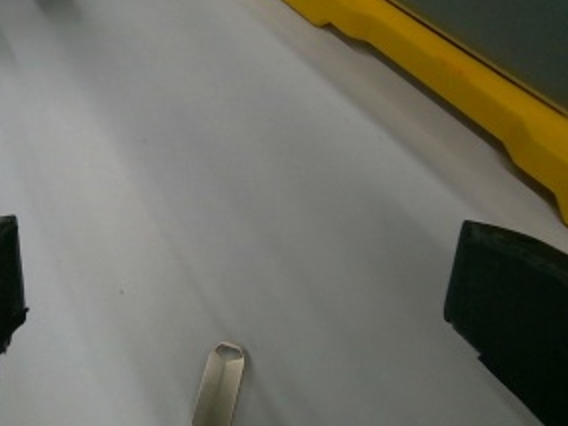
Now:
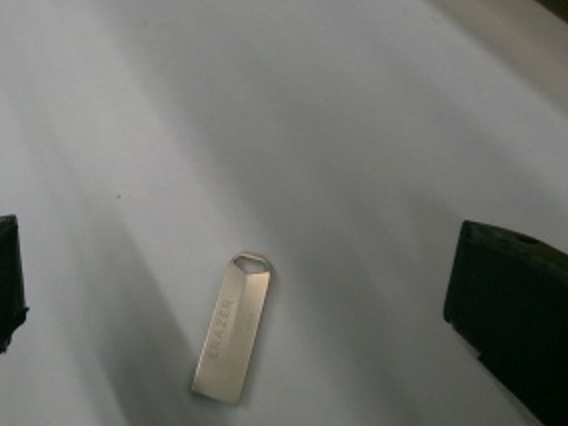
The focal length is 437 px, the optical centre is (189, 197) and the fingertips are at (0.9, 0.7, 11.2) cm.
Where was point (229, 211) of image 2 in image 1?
[211, 304]
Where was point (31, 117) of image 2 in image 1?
[49, 219]
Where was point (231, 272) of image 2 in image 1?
[212, 359]
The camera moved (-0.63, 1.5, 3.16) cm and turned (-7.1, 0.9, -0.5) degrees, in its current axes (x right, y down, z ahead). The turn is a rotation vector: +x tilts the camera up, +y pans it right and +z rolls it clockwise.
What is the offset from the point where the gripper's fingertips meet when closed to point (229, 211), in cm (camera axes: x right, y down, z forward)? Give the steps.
Same point in image 1: (211, 304)
Lens distortion: small
With the camera's turn undone = (211, 304) rotated by (7.1, -0.9, 0.5) degrees = (203, 248)
Disparity in y = 248 - 211 = 37 px
Pixels from centre = 248 - 197 = 51 px
Depth = (focal length × move down - pixels from centre × move ahead) / disparity = (437 × 1.5 - 51 × 3.16) / 37 = (655.5 - 161.16) / 37 = 494.34 / 37 = 13.4 cm
Right of the camera = (x - centre x) × depth / focal length = (229 - 189) × 13.4 / 437 = 1.2 cm
Down from the camera = (y - centre y) × depth / focal length = (211 - 197) × 13.4 / 437 = 0.4 cm
Offset = (right, down, depth) - fingertips = (1.2, 0.4, 13.4) - (0.9, 0.7, 11.2) = (0.3, -0.3, 2.2) cm
Would the fingertips close on that exact spot? no
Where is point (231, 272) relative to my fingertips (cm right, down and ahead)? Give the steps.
Same point in image 1: (212, 359)
Lens distortion: small
With the camera's turn undone = (212, 359) rotated by (7.1, -0.9, 0.5) degrees = (203, 300)
Disparity in x = 203 - 231 = -28 px
Pixels from centre = 203 - 189 = 14 px
Depth = (focal length × move right - pixels from centre × move ahead) / disparity = (437 × (-0.63) - 14 × 3.16) / (-28) = (-275.31 - 44.24) / (-28) = -319.55 / (-28) = 11.4 cm
Right of the camera = (x - centre x) × depth / focal length = (231 - 189) × 11.4 / 437 = 1.1 cm
Down from the camera = (y - centre y) × depth / focal length = (272 - 197) × 11.4 / 437 = 2.0 cm
Offset = (right, down, depth) - fingertips = (1.1, 2.0, 11.4) - (0.9, 0.7, 11.2) = (0.2, 1.3, 0.2) cm
Would the fingertips close on that exact spot? maybe
